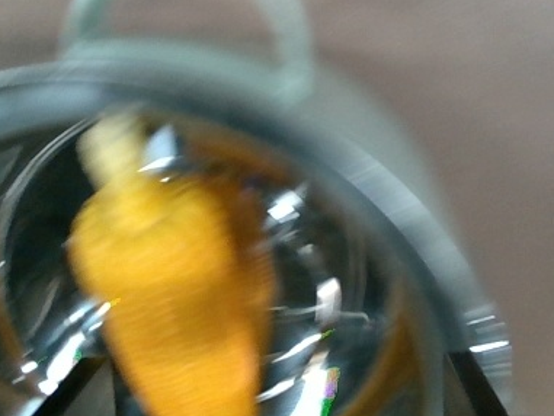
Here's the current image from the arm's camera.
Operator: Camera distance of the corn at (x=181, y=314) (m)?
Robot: Approx. 0.199 meters
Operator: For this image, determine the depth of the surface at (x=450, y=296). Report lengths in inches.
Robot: Approx. 7.4 inches
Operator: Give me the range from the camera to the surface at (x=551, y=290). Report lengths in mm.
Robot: Approx. 290 millimeters
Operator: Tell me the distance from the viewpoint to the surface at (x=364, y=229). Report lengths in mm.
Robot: Approx. 194 millimeters
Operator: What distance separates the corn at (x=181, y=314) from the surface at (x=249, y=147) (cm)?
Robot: Approx. 6.4 centimeters
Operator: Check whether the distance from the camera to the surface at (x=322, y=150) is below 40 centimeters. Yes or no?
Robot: Yes
